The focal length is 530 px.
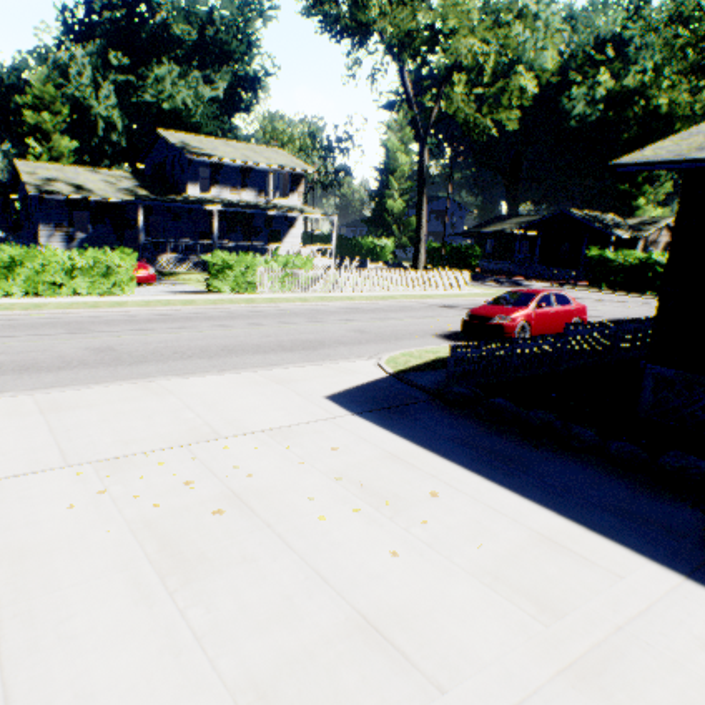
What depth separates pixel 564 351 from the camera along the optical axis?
43.7ft

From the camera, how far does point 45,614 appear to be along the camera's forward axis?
409 cm

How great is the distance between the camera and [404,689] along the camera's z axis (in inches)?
146

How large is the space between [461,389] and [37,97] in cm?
5149

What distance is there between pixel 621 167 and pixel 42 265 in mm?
19247

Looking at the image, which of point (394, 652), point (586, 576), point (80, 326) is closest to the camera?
point (394, 652)

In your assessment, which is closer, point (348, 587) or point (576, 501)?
point (348, 587)

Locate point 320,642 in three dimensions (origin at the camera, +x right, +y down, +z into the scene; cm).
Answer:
(-26, 226, 406)

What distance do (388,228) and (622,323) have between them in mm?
56968

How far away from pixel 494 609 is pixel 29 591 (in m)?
3.98

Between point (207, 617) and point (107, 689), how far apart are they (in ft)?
2.91

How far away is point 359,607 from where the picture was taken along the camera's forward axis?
14.7 feet

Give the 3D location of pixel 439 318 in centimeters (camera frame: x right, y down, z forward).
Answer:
(350, -135, 2185)

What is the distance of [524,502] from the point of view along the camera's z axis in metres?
6.61

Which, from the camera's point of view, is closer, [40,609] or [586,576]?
[40,609]

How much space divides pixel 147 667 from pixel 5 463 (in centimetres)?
418

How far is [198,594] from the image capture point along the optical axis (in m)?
4.48

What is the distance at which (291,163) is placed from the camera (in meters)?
44.6

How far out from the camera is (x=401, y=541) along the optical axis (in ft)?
18.2

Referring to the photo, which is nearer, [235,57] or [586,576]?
[586,576]

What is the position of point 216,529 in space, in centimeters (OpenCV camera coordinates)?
(-143, 187, 548)

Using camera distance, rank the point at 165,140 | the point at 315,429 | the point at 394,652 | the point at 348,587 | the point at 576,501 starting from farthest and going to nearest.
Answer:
the point at 165,140 → the point at 315,429 → the point at 576,501 → the point at 348,587 → the point at 394,652

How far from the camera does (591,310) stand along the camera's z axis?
28465 millimetres
